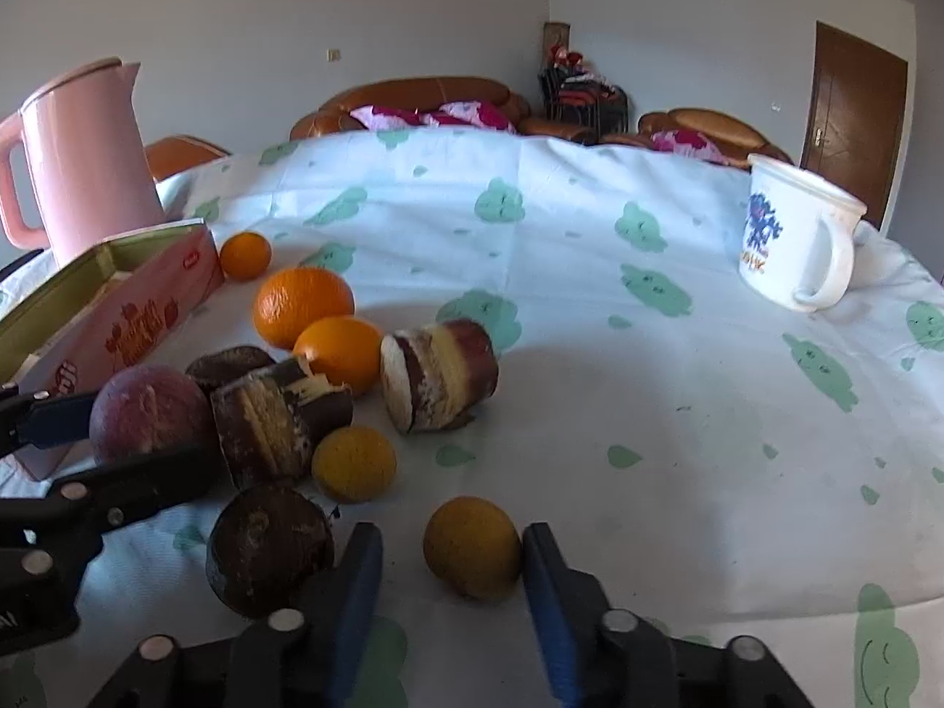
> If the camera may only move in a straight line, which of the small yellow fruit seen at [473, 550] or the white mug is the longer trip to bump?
The white mug
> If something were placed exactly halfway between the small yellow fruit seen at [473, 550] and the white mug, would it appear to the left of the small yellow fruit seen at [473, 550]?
No
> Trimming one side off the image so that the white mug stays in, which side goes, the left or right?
Left
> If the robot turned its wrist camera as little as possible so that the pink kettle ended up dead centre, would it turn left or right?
Left
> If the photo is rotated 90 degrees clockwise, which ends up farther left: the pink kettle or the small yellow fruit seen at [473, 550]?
The small yellow fruit
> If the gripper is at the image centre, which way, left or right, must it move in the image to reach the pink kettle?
Left
